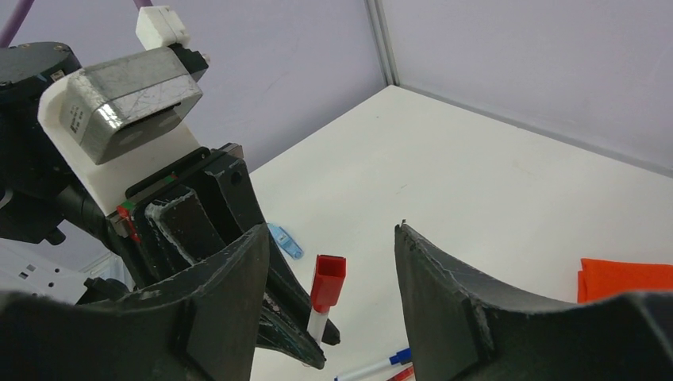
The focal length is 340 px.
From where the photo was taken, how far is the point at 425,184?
603 mm

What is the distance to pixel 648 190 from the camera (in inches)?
18.03

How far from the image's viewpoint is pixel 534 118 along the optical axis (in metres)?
0.629

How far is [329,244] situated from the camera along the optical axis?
22.58 inches

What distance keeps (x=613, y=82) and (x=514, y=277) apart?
31.8cm

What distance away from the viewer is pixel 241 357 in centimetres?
10.2

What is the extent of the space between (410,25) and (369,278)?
0.572 metres

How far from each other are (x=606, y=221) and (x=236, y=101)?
701 mm

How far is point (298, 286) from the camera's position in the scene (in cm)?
19.4

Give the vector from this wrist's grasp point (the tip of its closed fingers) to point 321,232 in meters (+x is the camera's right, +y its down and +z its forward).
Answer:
(-0.022, 0.055, 0.451)

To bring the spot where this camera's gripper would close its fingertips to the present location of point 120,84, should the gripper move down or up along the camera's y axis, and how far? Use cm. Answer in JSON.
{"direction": "up", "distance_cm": 5.5}

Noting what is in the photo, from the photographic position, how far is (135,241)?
0.540ft

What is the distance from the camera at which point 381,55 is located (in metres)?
0.887

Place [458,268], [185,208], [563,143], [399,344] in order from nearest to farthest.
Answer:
[458,268] < [185,208] < [399,344] < [563,143]

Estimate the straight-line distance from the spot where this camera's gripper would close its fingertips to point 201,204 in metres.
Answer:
0.065

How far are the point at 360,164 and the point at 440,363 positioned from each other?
0.629 m

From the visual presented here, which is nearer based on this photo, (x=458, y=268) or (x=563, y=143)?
(x=458, y=268)

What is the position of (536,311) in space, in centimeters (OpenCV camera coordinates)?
(2.6, 1.5, 4.4)

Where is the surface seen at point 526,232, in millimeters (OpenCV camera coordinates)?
(265, 57, 472)

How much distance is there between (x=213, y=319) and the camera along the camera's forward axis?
3.15 inches

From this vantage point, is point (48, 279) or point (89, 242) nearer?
point (48, 279)

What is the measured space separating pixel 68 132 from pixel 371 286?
0.420 m

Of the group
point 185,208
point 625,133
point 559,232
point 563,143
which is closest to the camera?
point 185,208

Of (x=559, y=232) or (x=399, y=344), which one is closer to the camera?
(x=399, y=344)

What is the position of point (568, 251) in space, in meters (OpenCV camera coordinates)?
(0.298, 0.076, 0.434)

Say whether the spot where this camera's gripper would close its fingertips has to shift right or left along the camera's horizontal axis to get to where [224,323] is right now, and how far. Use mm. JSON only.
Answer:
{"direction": "left", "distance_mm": 26}

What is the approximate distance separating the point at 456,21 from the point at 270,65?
1.299 feet
